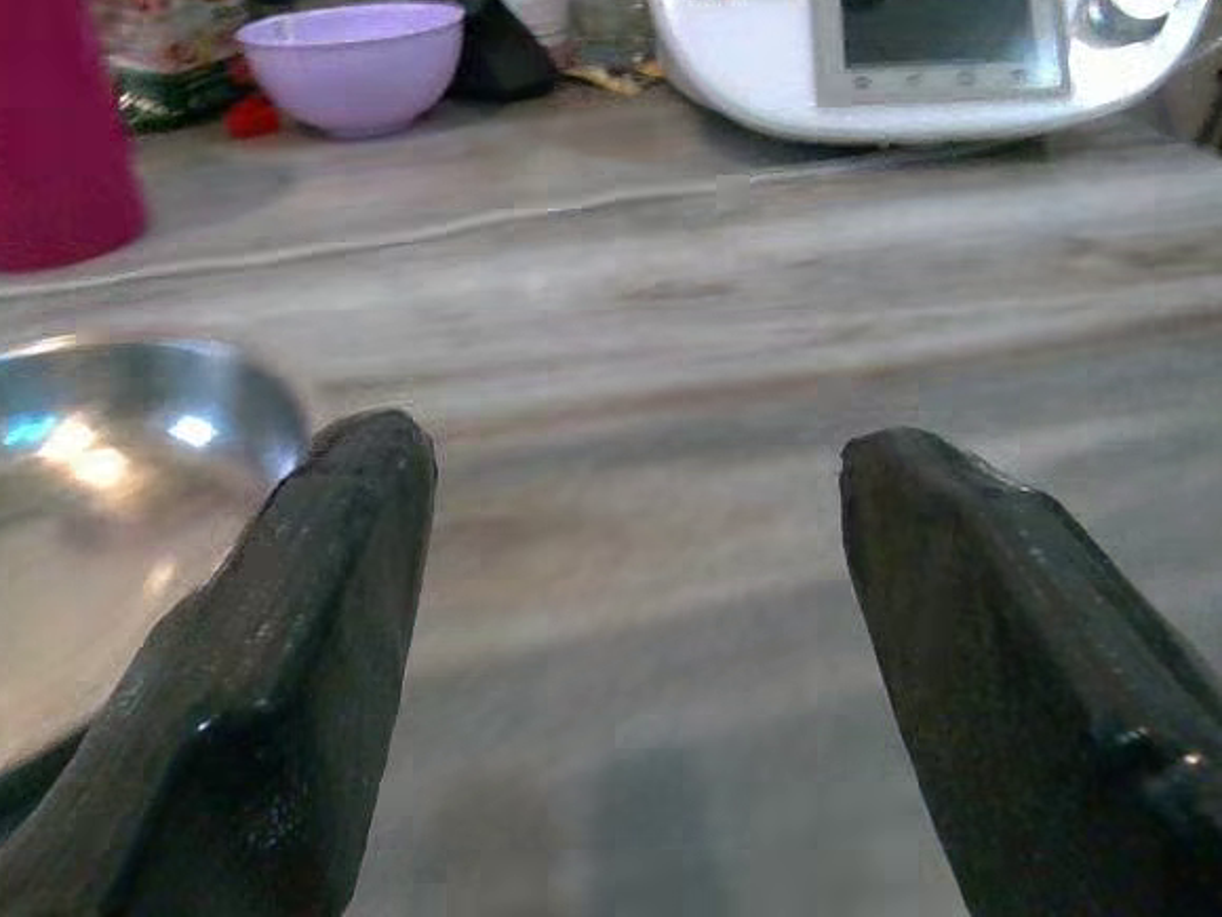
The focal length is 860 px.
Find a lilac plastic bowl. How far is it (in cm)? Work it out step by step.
Pixel: (350, 64)
Endpoints: (257, 83), (458, 59)
Size in pixels = √((458 − 257)² + (83 − 59)²) = 202 px
Actual size ≈ 12.1 cm
Depth = focal length × actual size / size in pixels = 860 × 12.1 / 202 = 51.5 cm
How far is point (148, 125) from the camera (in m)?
0.564
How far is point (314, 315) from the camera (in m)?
0.326
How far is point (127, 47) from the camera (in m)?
0.540
